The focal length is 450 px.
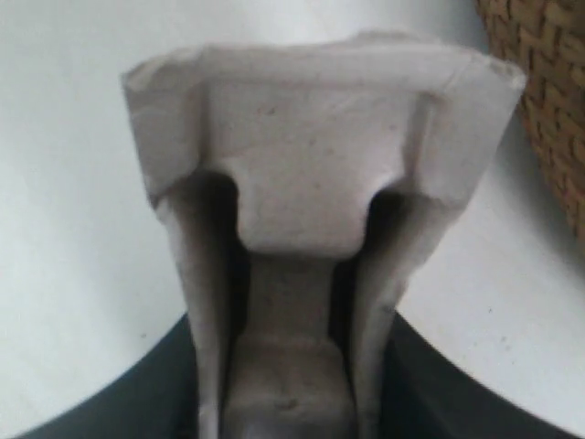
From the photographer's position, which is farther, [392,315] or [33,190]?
[33,190]

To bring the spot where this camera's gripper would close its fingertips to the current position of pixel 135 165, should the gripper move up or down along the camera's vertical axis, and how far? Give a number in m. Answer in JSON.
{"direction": "up", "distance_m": 0.043}

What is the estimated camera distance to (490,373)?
5.44 inches

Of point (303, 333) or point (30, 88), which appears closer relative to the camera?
point (303, 333)

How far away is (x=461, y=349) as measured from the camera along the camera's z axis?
13.9 centimetres

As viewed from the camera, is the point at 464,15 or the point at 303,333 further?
the point at 464,15

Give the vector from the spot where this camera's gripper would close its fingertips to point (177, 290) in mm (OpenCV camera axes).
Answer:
(-34, -5, 17)

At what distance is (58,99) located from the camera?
0.460 feet

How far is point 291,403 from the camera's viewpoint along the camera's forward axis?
0.257 feet

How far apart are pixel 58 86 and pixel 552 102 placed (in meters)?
0.14

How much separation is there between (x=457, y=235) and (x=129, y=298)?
102mm

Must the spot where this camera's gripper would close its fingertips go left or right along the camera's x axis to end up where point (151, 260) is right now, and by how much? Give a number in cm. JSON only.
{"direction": "left", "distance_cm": 4.2}

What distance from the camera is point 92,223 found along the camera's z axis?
0.14 metres

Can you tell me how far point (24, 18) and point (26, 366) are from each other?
0.349 feet

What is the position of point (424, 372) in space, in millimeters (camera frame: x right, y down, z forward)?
(23, 30, 78)

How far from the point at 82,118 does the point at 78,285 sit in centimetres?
5.1

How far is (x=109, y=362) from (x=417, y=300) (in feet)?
0.31

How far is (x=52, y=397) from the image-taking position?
13.4cm

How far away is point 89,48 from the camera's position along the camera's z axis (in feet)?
0.47

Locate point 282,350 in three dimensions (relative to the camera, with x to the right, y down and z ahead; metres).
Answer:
(-0.002, 0.028, 0.084)

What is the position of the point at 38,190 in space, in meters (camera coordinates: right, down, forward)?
(-0.077, -0.003, 0.138)

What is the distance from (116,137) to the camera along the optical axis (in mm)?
140

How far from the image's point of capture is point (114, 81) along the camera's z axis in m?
0.14

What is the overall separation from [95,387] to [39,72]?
0.319 feet

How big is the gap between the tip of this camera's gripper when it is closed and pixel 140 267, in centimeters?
5.0
